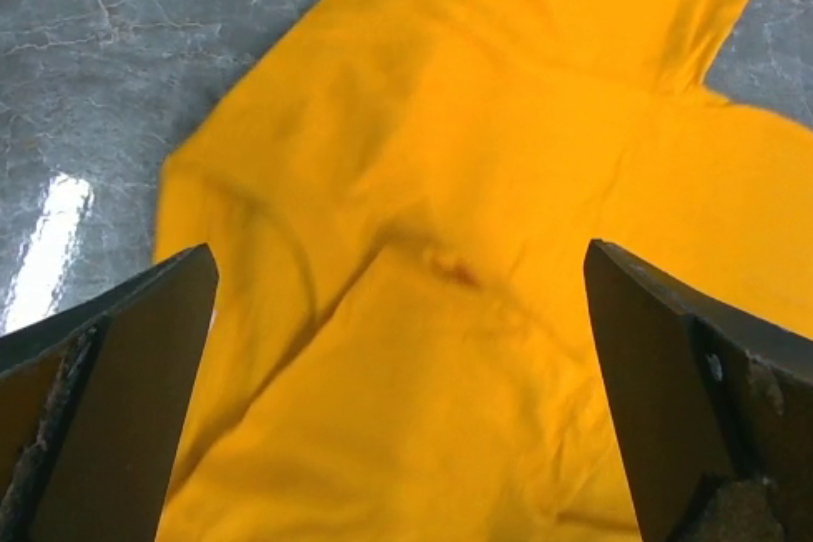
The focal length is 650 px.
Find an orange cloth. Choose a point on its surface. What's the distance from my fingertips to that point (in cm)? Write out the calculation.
Where the fingertips would meet: pixel (397, 262), depth ≈ 14.9 cm
Orange cloth: pixel (489, 102), depth ≈ 32.4 cm
Forward = object depth - fingertip depth = 32.4 - 14.9 = 17.5 cm
Right of the fingertips ≈ 4.4 cm
Down from the fingertips ≈ -5.8 cm
Total distance = √(forward² + right² + down²) = √(17.5² + 4.4² + (-5.8)²) = 19.0 cm
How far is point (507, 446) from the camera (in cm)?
32.1
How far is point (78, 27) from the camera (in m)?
0.269
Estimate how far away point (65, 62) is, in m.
0.267
